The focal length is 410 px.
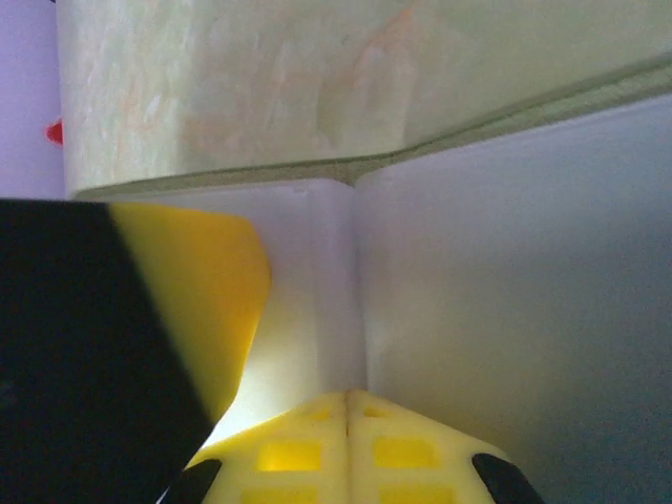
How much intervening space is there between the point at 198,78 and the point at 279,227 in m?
0.10

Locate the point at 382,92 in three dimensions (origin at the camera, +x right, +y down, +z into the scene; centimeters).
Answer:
(1.1, -3.9, 10.1)

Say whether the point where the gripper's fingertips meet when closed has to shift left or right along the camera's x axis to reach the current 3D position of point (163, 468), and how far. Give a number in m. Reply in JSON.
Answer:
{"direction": "left", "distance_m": 0.026}

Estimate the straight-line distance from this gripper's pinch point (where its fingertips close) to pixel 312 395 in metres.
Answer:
0.02

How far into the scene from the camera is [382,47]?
0.10 m

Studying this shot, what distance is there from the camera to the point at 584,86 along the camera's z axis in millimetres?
68

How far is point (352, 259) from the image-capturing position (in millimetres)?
106

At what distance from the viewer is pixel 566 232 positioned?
0.230ft

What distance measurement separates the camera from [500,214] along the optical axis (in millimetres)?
78

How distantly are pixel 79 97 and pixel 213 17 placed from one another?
0.28 metres

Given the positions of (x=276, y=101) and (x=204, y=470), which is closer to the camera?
(x=204, y=470)

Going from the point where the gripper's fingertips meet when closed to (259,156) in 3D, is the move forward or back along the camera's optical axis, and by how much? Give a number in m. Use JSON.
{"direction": "forward", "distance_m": 0.051}

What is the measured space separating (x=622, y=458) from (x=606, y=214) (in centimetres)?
4.0

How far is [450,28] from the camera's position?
8.6 cm

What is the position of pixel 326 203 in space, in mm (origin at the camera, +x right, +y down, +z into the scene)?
(-3, -13, 109)

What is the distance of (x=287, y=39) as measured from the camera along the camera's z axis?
0.13 metres

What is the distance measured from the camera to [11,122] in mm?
486

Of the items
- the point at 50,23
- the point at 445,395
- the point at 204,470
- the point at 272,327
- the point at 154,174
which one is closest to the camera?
the point at 204,470

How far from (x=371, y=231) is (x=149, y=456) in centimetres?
6.6

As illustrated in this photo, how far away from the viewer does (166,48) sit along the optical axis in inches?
8.08

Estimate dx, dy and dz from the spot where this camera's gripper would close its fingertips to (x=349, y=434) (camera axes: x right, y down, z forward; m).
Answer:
(0.000, -0.005, -0.022)

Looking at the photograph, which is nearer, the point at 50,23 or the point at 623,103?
the point at 623,103

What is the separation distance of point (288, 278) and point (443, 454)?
6.7 cm

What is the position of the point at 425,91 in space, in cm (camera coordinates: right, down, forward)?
(1.9, -3.6, 9.1)

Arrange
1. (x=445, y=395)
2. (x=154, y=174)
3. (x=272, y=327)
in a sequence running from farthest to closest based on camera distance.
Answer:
1. (x=154, y=174)
2. (x=272, y=327)
3. (x=445, y=395)

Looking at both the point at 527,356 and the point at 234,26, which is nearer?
the point at 527,356

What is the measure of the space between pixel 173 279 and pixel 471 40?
7.3 centimetres
